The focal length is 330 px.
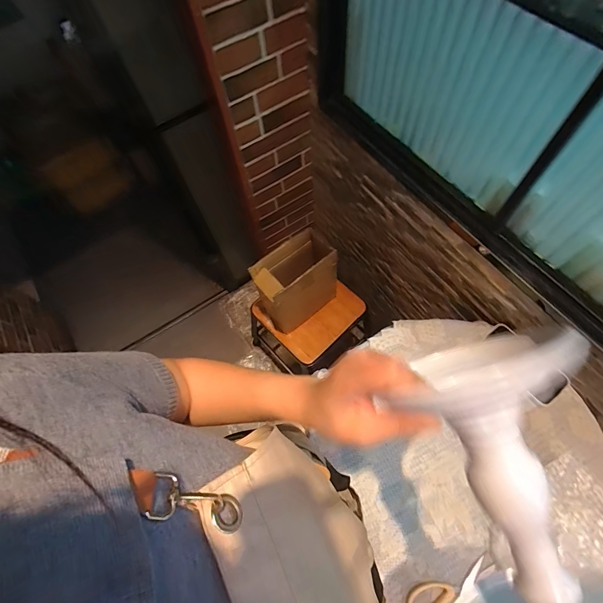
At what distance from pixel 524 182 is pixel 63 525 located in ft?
2.213

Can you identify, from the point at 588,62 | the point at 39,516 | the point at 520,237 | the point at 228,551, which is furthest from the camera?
the point at 520,237

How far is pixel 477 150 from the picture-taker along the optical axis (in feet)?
2.063

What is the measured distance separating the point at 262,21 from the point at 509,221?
63.7 centimetres

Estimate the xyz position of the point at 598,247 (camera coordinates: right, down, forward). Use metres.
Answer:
(0.473, -0.086, 0.527)

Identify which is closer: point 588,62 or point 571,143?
point 588,62

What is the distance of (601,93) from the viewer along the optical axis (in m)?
0.412

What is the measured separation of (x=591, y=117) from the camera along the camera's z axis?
0.438m

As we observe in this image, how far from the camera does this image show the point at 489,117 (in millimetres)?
569

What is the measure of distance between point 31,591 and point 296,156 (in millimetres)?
1062

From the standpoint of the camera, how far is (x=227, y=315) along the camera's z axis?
1.573 meters

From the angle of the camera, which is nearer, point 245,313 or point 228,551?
point 228,551

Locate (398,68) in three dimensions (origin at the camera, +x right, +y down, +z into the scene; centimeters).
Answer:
(19.8, -47.5, 68.0)

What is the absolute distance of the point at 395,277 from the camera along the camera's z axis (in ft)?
3.386

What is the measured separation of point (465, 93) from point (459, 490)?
0.702 metres

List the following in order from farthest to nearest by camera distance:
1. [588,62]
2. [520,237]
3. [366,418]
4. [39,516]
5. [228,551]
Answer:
[520,237], [588,62], [366,418], [228,551], [39,516]

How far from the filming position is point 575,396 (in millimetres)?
652

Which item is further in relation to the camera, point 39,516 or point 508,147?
point 508,147

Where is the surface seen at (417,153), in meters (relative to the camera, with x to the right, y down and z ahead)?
(0.253, -0.324, 0.730)

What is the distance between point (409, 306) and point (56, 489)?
3.235 ft

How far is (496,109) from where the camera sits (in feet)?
1.804

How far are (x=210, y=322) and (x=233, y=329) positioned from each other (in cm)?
11.9

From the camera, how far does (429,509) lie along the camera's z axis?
1.932ft
